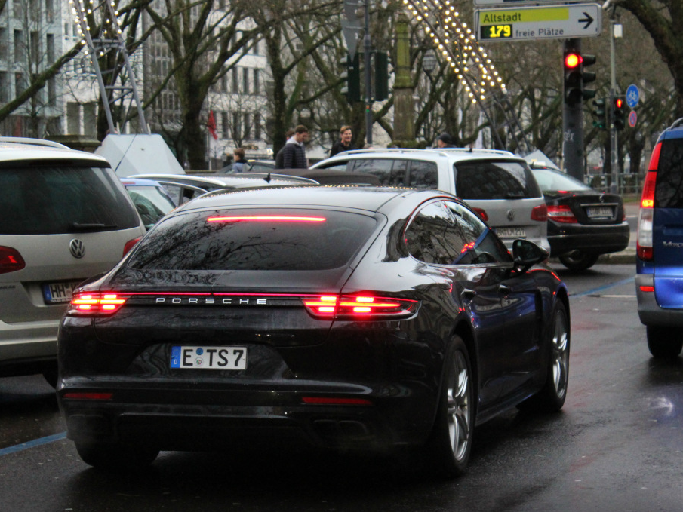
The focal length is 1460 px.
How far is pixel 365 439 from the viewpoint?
640 centimetres

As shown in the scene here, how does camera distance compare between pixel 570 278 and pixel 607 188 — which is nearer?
pixel 570 278

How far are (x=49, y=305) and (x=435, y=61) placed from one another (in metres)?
41.6

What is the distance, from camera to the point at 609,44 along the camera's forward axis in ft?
202

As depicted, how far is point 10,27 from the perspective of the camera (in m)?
79.2

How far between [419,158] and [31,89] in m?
18.3

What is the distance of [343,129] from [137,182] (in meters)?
8.99

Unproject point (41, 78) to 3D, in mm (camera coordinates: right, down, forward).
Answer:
(-6874, -4060, 33710)

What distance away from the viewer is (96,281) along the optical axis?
6.88 metres

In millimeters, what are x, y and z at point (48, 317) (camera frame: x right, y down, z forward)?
(-1807, 378, 9075)

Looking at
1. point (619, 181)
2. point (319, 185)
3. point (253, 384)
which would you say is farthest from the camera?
point (619, 181)

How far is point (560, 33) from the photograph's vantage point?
2340 cm

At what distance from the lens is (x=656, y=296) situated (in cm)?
1085

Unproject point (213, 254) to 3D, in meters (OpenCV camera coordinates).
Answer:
(-0.59, -0.01, 6.76)

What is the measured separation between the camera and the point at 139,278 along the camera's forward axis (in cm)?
669

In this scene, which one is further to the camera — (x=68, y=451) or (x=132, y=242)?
(x=132, y=242)

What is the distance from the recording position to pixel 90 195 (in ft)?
31.5

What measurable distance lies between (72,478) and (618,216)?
594 inches

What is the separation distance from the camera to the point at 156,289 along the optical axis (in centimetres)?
656

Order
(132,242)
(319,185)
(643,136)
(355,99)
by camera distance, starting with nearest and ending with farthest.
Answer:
(319,185) < (132,242) < (355,99) < (643,136)

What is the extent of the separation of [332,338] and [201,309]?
23.7 inches

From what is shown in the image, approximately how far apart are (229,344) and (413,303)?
845mm
